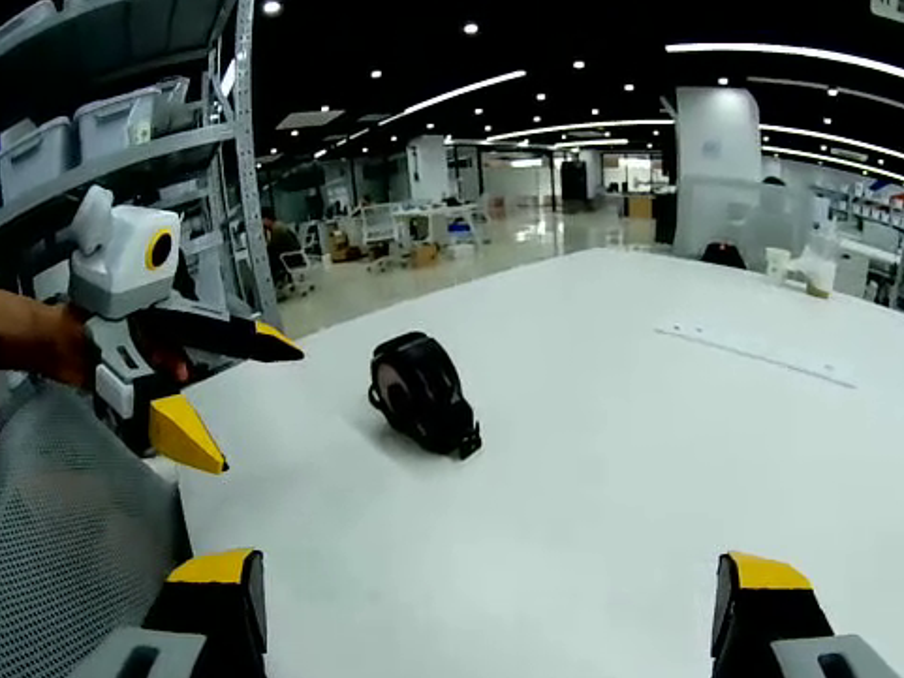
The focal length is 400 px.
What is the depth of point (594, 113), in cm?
464.9
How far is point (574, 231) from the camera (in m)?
4.864
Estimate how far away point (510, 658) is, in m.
0.155
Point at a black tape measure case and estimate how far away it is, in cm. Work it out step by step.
Pixel: (414, 376)
Endpoints: (394, 338), (440, 453)
Span in pixels = √((440 - 394)² + (453 - 338)²) = 124 px
True span ≈ 9.9 cm
Distance from the camera = focal length × true span / span in pixels = 400 × 9.9 / 124 = 31.9 cm
